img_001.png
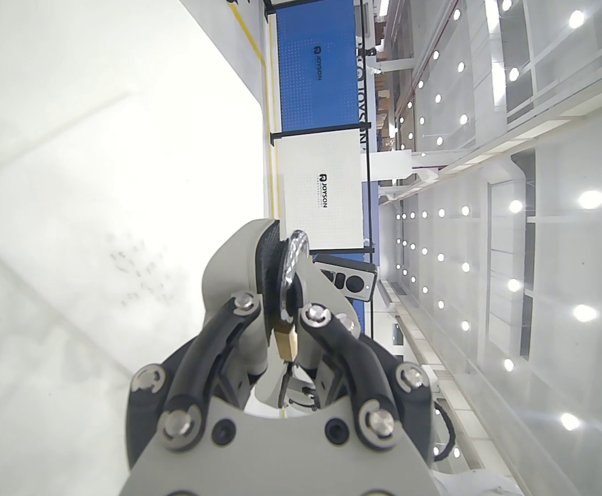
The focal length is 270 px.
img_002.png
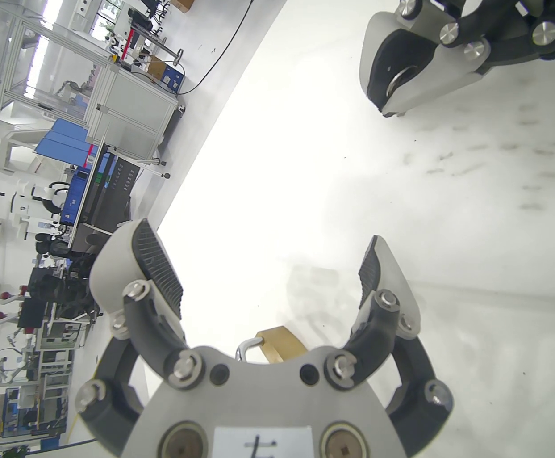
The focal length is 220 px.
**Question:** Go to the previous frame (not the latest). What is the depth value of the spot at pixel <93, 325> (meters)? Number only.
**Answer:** 0.22

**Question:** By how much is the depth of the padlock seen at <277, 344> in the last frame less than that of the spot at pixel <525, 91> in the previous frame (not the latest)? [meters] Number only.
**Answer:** 5.18

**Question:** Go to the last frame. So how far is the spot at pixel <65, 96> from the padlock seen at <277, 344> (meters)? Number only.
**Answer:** 3.42

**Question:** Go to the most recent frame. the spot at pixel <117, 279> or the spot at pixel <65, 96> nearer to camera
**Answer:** spot at pixel <117, 279>

